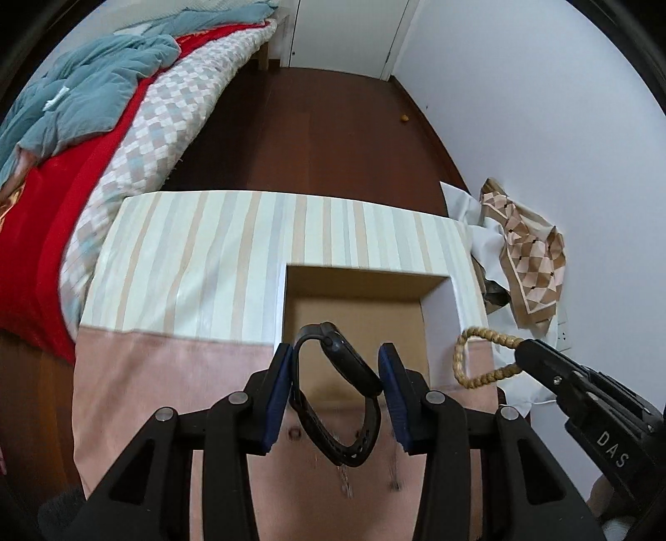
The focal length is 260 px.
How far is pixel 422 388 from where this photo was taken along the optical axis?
0.280 feet

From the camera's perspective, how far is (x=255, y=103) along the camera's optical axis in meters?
1.188

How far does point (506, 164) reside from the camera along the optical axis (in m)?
0.787

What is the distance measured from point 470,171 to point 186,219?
120.9 cm

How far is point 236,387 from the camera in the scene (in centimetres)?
23.4

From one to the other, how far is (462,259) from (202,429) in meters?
0.398

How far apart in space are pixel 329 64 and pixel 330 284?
2.252m

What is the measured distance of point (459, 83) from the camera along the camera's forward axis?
3.071 feet

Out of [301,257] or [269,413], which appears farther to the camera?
[301,257]

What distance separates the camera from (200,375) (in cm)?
23.0

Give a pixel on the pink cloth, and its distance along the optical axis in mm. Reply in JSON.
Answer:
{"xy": [167, 374], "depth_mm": 219}

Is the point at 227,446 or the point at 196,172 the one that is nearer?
the point at 227,446

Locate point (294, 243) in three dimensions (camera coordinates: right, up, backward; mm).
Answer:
(-50, 49, -317)

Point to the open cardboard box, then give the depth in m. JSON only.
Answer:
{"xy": [433, 324], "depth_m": 0.284}

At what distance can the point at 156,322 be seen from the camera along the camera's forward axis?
0.237 m

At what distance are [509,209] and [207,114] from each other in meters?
0.986

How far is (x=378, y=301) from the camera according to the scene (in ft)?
1.000

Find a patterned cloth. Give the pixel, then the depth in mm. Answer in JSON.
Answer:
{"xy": [529, 258], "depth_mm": 634}

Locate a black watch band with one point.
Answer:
(333,391)

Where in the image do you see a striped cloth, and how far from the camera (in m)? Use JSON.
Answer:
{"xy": [208, 258], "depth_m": 0.282}

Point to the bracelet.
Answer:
(475, 358)

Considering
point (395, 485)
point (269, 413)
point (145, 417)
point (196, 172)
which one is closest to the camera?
point (269, 413)

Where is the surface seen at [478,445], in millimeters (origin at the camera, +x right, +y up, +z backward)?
(49, -56, -64)
